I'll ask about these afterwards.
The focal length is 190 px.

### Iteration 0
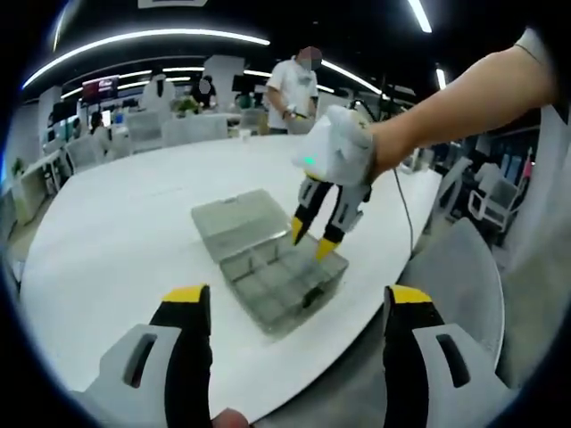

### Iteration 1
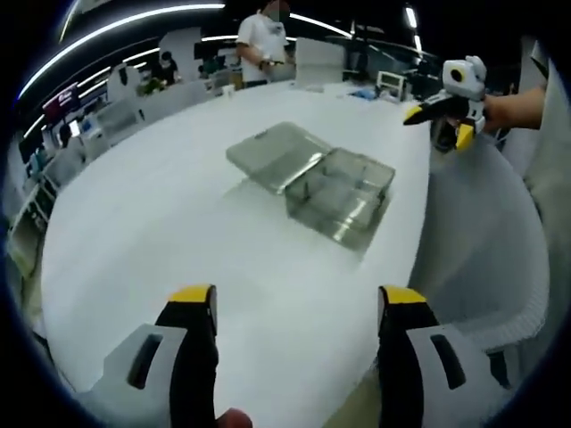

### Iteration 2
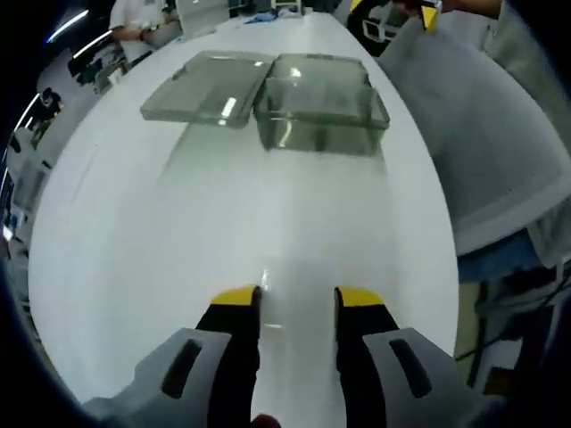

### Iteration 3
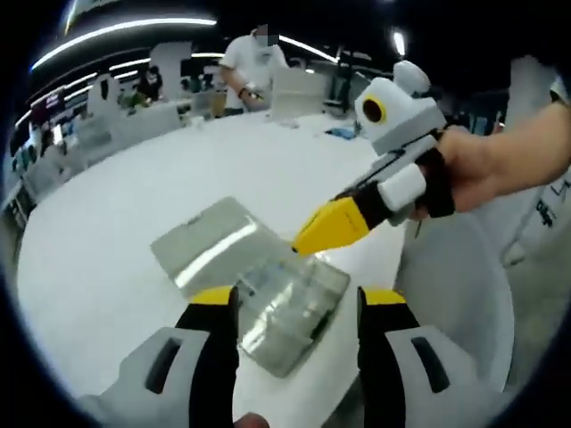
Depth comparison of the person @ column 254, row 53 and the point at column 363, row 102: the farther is the person @ column 254, row 53.
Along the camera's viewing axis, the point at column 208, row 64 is 123.5 inches out.
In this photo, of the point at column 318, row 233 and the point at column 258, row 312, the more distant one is the point at column 258, row 312.
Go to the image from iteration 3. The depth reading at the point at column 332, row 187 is 20.7 inches.
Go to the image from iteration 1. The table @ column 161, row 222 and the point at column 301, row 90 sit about 43.9 inches from each other.
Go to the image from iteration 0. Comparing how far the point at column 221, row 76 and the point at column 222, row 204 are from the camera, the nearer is the point at column 222, row 204.
